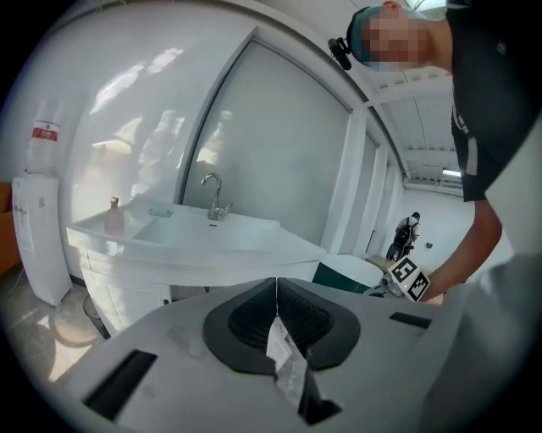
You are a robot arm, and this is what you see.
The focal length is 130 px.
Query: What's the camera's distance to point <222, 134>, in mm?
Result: 808 mm
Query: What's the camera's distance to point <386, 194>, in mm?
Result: 2269 mm
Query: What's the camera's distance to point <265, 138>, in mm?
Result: 964 mm
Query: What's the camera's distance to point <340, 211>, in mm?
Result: 1435 mm
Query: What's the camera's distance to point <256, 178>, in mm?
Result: 999 mm
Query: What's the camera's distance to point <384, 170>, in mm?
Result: 1835 mm
